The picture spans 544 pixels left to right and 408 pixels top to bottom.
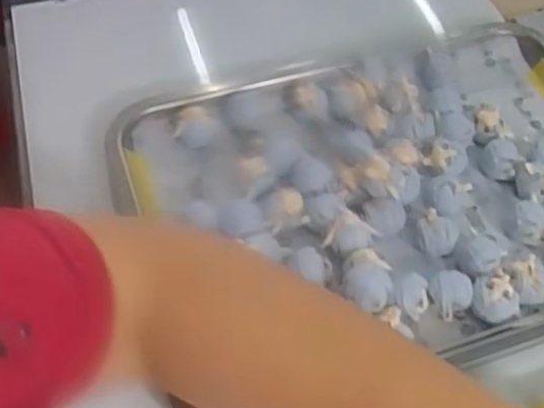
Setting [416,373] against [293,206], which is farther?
[293,206]

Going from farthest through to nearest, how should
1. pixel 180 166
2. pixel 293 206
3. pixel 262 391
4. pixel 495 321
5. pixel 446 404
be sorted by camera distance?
pixel 180 166 → pixel 293 206 → pixel 495 321 → pixel 262 391 → pixel 446 404

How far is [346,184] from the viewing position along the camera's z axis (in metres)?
0.438

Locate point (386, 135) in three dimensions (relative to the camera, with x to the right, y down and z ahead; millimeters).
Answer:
(80, -48, 466)

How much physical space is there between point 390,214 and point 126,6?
33.7 cm

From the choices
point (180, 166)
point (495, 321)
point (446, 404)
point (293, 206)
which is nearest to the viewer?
point (446, 404)

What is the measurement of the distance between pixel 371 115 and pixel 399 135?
2.7cm

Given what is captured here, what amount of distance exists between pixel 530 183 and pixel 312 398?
249 millimetres

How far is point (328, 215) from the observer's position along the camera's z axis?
421mm

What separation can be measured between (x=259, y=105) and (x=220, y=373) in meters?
0.261

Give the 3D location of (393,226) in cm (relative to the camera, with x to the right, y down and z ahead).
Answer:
(7.8, 1.4, 42.8)

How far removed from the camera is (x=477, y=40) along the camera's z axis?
53.9cm

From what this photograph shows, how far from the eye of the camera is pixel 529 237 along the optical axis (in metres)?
0.416

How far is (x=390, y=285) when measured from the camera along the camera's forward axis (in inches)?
15.08

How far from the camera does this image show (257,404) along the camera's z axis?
0.899 feet

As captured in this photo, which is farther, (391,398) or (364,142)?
(364,142)

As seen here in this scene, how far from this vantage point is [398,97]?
487 millimetres

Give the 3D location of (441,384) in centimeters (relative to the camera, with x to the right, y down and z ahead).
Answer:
(6.4, 6.9, 24.9)

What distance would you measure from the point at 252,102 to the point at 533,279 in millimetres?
231

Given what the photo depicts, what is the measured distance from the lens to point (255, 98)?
1.634 feet

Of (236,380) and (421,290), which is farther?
(421,290)

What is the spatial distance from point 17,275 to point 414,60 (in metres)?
0.382

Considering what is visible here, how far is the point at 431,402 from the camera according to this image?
24.6cm
